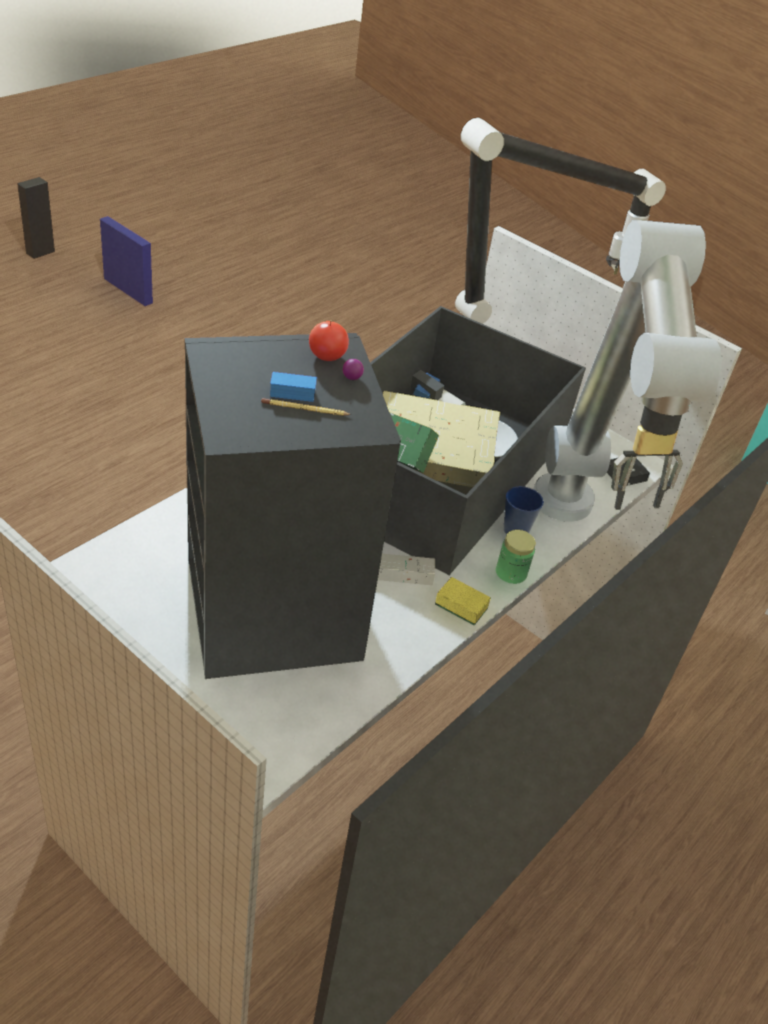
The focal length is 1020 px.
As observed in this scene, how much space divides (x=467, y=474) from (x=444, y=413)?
7.08 inches

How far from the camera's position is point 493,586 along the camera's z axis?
2160mm

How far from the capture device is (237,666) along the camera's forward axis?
1890 mm

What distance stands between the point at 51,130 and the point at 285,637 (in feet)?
15.64

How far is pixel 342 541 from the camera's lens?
68.14 inches

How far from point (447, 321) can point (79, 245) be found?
2.85 m

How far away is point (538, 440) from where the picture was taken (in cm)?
232.9

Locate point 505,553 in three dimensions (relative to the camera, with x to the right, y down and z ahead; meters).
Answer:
(0.252, 0.086, 2.127)

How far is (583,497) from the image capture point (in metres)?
2.36

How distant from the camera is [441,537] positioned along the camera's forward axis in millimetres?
2119

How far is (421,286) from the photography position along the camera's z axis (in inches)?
192.64

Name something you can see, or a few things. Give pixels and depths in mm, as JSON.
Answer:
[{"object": "ball", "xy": [353, 369], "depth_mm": 1698}, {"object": "block", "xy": [293, 386], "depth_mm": 1647}]

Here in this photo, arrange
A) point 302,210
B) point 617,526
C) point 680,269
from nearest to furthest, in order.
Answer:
1. point 680,269
2. point 617,526
3. point 302,210

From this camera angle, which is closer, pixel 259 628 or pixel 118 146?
pixel 259 628

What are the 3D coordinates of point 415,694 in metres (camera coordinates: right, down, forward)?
(0.095, 0.550, 3.089)

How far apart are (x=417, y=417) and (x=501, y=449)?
273 millimetres

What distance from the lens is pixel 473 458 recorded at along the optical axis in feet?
7.43

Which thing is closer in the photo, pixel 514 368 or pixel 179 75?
pixel 514 368
